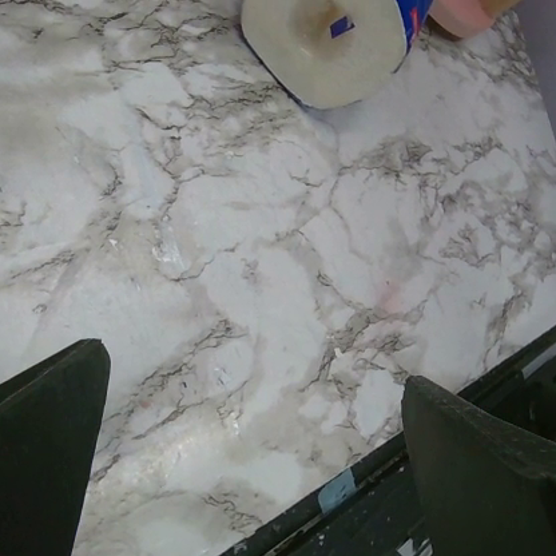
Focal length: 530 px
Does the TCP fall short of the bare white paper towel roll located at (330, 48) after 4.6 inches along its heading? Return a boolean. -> True
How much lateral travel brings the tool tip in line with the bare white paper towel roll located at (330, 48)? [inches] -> From here, 1.8 inches to the right.
